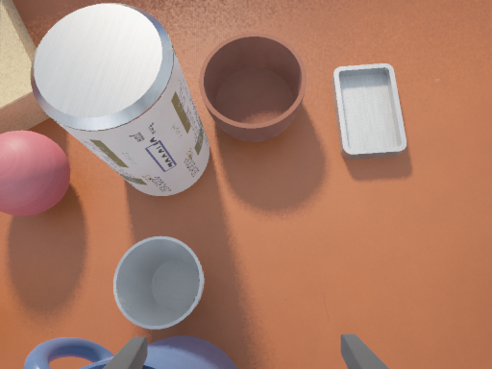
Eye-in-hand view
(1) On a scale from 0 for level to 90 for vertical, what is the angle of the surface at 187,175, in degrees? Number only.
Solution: 90
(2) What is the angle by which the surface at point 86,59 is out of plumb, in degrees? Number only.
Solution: 90
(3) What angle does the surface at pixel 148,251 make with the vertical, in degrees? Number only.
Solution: 9
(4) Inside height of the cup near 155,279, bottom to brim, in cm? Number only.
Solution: 4.3
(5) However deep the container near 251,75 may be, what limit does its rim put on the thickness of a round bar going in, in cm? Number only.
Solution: 6.7
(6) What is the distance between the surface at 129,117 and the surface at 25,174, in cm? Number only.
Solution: 11.1
